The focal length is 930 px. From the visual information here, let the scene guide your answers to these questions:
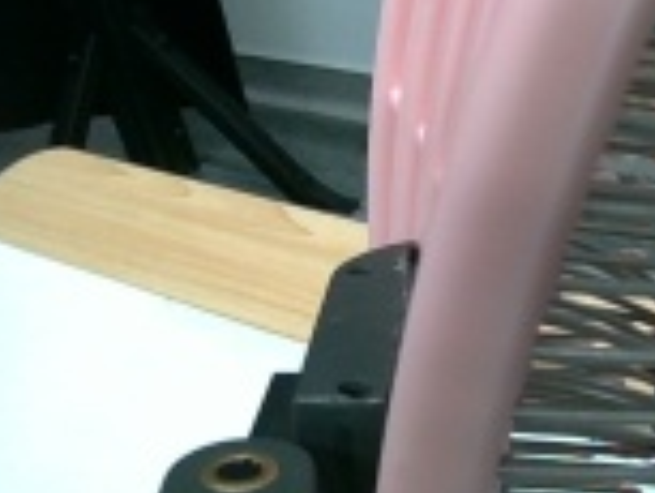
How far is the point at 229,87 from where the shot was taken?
1.597 metres

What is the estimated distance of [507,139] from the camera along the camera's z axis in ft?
0.174

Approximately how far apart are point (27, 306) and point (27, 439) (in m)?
0.084

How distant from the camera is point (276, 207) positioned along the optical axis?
1.644 ft

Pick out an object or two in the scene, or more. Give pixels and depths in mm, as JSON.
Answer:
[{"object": "brush", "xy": [528, 246], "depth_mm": 55}]

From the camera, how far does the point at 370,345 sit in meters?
0.086

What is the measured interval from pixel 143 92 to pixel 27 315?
1200mm

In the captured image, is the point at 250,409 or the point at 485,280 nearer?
the point at 485,280

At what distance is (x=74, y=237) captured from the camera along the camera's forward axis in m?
0.515

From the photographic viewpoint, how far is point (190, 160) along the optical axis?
1731mm

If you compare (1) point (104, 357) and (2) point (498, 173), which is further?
(1) point (104, 357)

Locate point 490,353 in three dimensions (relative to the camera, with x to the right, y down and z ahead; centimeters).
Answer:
(1.0, 0.7, 5.8)

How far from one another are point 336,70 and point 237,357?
1.401 metres

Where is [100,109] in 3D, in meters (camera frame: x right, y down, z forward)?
(-0.364, -0.225, 1.604)

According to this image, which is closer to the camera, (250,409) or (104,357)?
(250,409)

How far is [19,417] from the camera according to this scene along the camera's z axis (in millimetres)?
386

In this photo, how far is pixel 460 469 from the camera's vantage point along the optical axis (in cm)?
6.2

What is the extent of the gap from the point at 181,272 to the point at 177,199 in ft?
0.221
